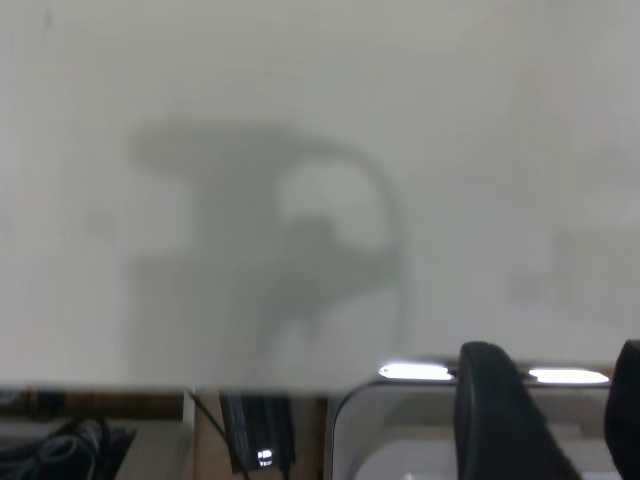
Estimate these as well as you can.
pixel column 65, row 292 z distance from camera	37.2 centimetres.
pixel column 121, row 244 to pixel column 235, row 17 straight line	15.2 centimetres.
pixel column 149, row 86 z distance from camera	36.6 centimetres.
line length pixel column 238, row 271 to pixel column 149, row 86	12.2 centimetres.
